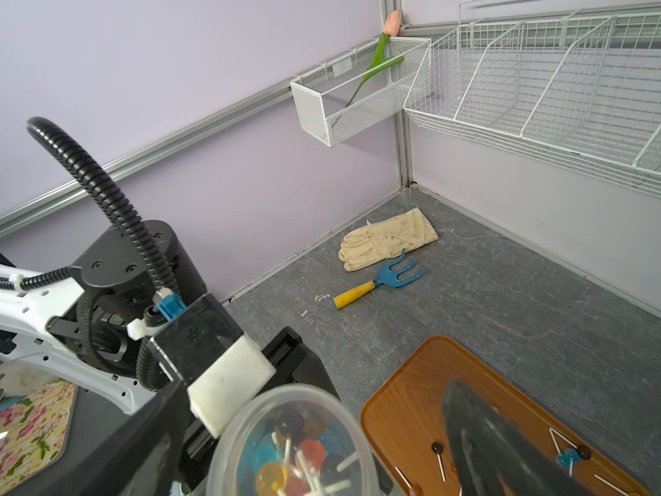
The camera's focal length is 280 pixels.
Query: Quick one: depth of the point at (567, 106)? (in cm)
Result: 45.7
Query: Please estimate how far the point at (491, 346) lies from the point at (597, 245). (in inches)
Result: 10.4
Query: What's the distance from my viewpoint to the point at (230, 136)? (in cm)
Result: 59.8
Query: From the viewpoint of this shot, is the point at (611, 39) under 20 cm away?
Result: Nope
